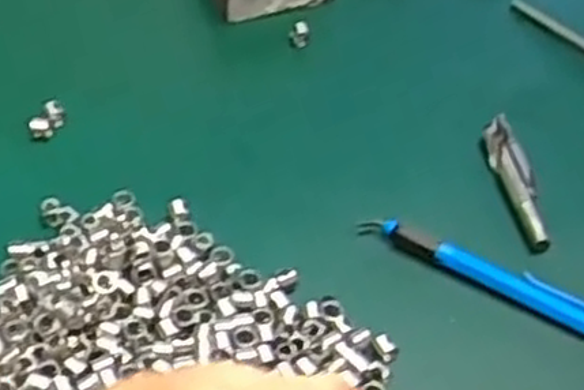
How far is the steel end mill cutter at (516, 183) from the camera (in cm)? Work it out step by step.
Opposite edges: (488, 124), (549, 247)
Real size parallel to the image plane ≈ 6.8 cm
Size in the image = √((549 - 488)² + (247 - 124)²) = 137 px
Focal length ≈ 970 px
Distance = focal length · real size / size in the image = 970 · 6.8 / 137 = 48.1 cm
